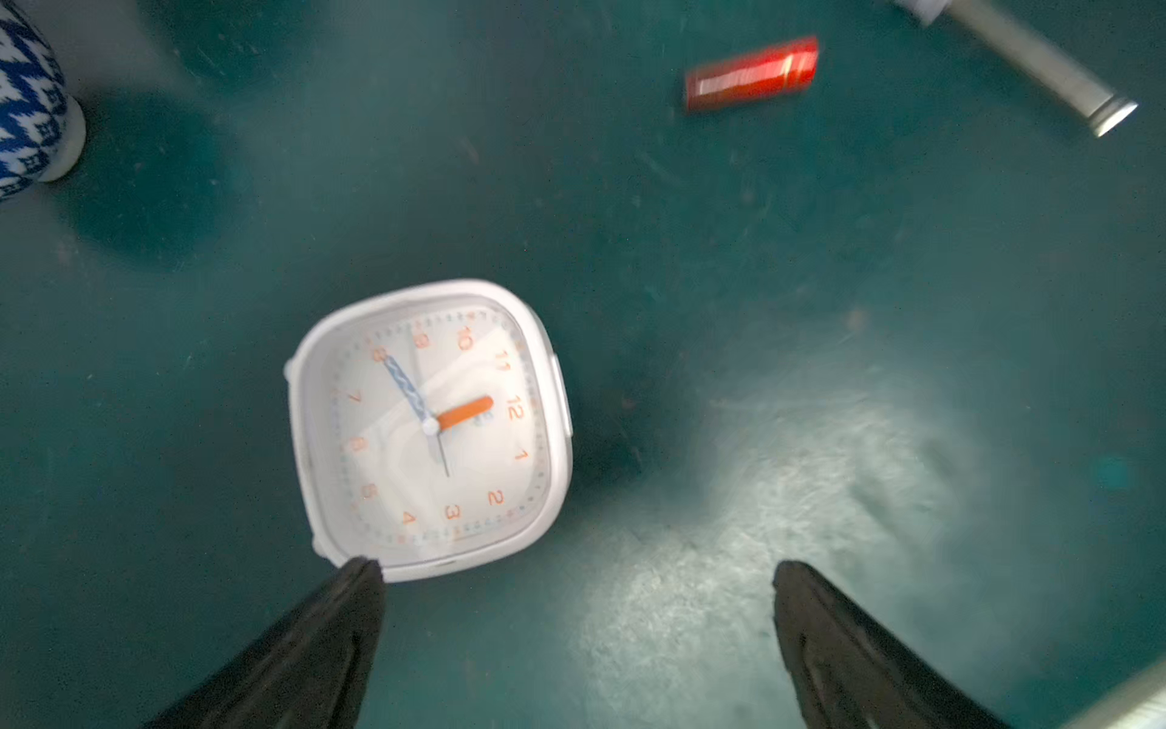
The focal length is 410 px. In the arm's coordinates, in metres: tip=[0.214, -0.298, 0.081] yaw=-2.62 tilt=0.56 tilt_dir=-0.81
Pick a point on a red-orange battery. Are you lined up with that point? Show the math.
Red-orange battery: pixel (763, 74)
Spot straight below the gripper: (605, 501)
Gap right in the picture ≈ 0.063 m
Gap up in the picture ≈ 0.153 m
Picture right, in the arm's axes = (cos(yaw), sin(yaw)) = (cos(-2.62), sin(-2.62)) = (-0.867, -0.498)
Picture up, in the arm's axes = (-sin(yaw), cos(yaw)) = (0.498, -0.867)
Move = gap right × picture right + gap up × picture up = 0.063 × (-0.867, -0.498) + 0.153 × (0.498, -0.867) = (0.022, -0.164) m
New position = tip + move = (0.214, -0.298) + (0.022, -0.164) = (0.236, -0.462) m
Distance to move = √(0.022² + (-0.164)²) = 0.165 m
Lined up (within 0.02 m)? 0.165 ≥ 0.02, so no
